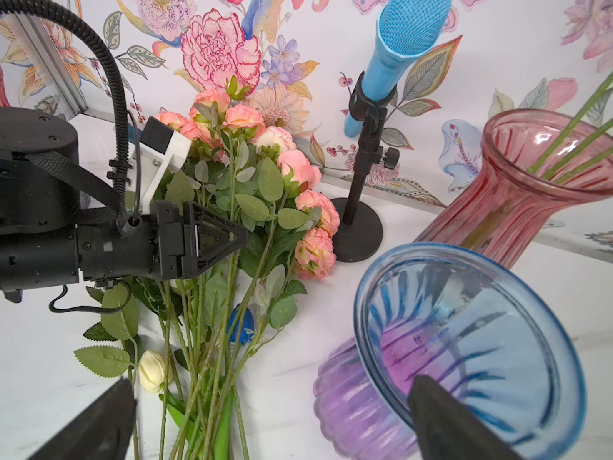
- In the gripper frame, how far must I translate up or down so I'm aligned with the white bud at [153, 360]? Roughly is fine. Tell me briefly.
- You'd move 0.17 m down.
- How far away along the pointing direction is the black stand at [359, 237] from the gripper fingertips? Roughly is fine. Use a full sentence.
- The along-axis distance from the fingertips to the black stand at [359, 237] works out to 0.32 m.
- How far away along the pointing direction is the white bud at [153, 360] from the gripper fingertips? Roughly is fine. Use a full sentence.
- The along-axis distance from the fingertips to the white bud at [153, 360] works out to 0.16 m.
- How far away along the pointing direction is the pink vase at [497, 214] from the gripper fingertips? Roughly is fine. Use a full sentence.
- The along-axis distance from the fingertips to the pink vase at [497, 214] works out to 0.17 m.
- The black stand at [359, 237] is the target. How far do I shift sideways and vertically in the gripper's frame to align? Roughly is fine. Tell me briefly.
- It's 0.13 m right and 0.10 m down.
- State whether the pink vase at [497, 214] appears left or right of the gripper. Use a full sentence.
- In this image, the pink vase at [497, 214] sits on the gripper's right.
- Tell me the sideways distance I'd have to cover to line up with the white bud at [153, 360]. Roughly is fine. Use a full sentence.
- The sideways correction needed to align the end effector with the white bud at [153, 360] is 0.13 m left.
